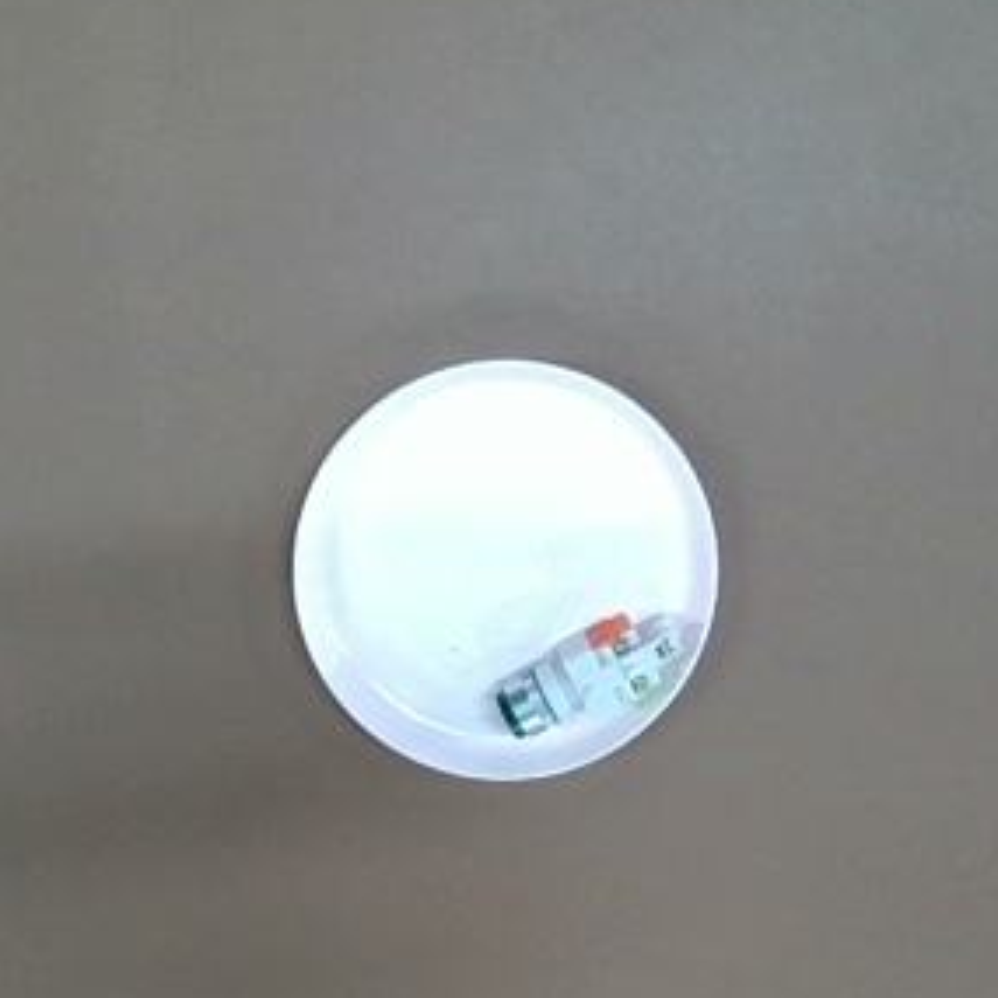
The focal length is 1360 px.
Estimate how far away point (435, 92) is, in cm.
56.1
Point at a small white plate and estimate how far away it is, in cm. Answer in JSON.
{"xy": [509, 506], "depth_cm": 60.4}
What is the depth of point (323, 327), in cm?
58.5
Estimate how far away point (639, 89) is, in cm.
56.2
